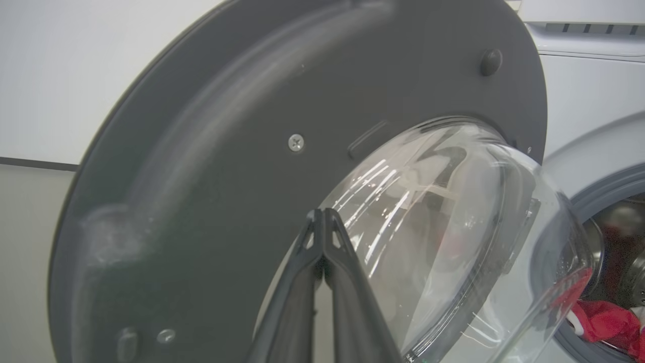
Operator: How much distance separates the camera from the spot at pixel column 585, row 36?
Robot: It's roughly 10.8 inches from the lens.
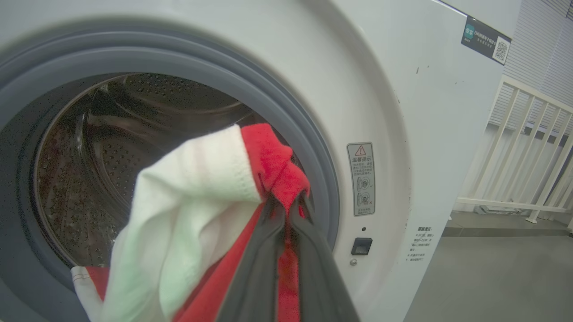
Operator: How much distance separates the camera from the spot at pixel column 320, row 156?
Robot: It's roughly 7.8 inches from the lens.
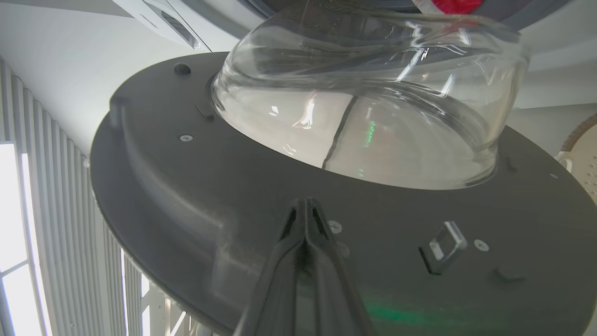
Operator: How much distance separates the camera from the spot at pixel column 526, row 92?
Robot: It's roughly 16.9 inches from the lens.
